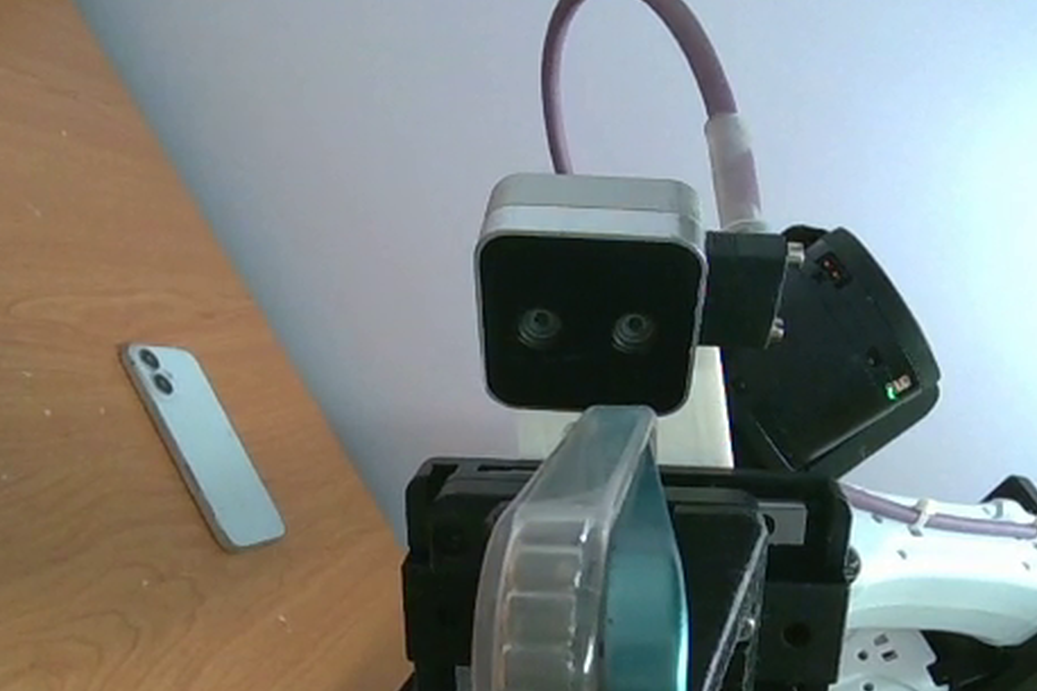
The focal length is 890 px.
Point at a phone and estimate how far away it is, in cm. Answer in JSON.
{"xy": [220, 474], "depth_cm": 57.0}
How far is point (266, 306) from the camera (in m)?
0.804
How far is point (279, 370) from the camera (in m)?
0.741
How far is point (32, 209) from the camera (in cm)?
54.1
